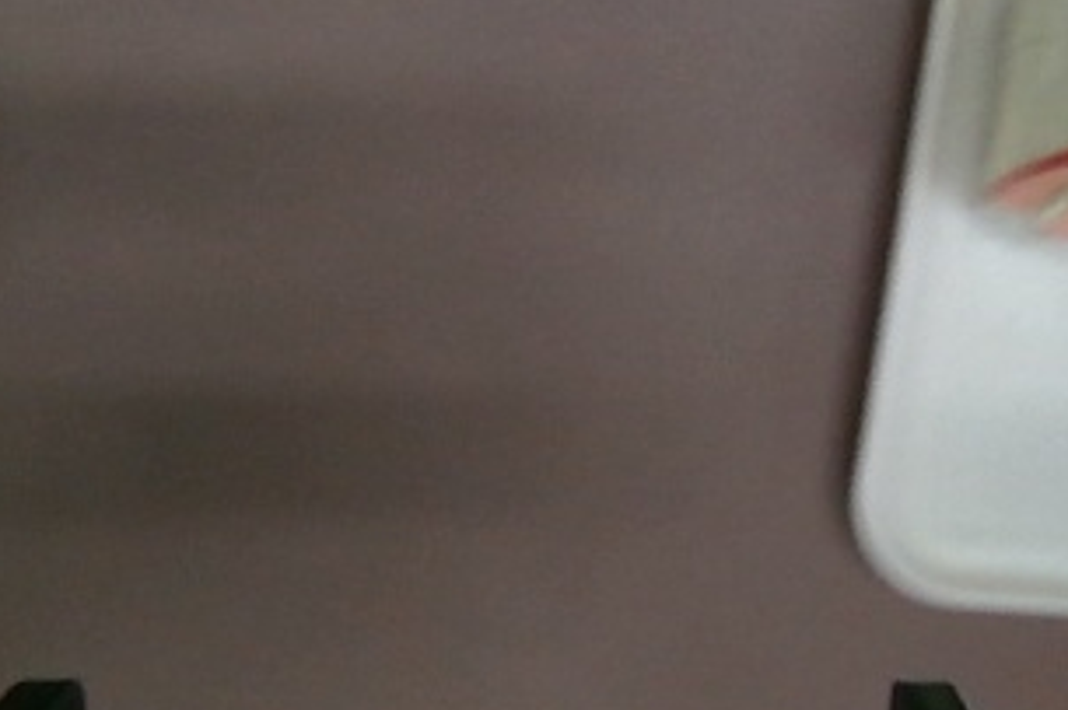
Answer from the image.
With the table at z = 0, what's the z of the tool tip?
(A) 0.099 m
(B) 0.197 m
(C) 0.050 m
(B)

